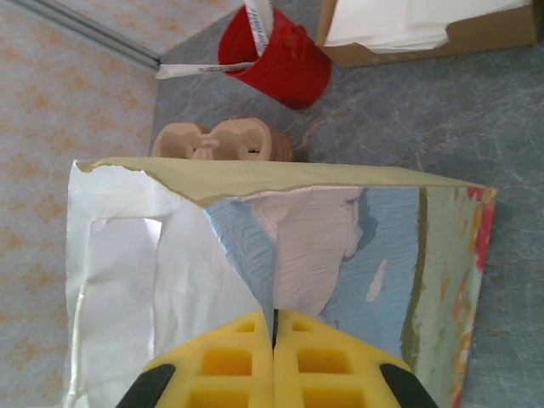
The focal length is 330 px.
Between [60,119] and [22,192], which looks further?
[60,119]

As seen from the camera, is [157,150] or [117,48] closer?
[157,150]

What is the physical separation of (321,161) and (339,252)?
0.32 metres

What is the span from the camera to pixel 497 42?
11.68 inches

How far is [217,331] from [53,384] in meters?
0.83

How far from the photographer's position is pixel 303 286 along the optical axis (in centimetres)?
10.5

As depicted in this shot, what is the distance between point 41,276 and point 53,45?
0.48 m

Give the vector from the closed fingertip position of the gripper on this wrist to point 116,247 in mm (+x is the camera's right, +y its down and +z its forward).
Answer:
(-88, -10, 88)

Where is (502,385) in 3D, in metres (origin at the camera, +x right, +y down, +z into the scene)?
(0.186, 0.150, 0.269)

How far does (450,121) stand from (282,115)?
232mm

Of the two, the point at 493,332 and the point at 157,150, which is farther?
the point at 157,150

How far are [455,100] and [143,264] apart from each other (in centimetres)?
32.0

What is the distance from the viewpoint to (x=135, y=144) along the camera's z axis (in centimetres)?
82.1

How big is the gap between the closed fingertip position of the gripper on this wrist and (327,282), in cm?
2.9

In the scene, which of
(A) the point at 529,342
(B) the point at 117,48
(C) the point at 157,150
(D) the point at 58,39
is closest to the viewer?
(A) the point at 529,342

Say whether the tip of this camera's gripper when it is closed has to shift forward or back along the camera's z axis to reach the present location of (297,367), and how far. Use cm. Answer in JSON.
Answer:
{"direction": "back", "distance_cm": 3.1}

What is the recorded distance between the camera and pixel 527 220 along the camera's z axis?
27.5cm

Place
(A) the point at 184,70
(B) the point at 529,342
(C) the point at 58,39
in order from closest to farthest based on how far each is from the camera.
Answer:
(B) the point at 529,342 → (A) the point at 184,70 → (C) the point at 58,39

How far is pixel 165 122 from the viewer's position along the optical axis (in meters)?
0.73

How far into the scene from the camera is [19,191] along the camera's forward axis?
0.64m

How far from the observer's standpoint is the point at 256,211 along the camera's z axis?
0.293 ft

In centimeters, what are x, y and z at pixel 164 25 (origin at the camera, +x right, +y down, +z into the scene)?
(-24.1, -38.2, 71.4)

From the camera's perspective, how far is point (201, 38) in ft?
2.25

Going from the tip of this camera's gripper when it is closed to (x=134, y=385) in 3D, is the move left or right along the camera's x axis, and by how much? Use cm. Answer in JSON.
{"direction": "left", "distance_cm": 2.4}

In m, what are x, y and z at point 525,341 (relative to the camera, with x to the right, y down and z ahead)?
(0.201, 0.112, 0.264)

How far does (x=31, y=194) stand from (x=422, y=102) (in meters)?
0.72

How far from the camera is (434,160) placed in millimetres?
333
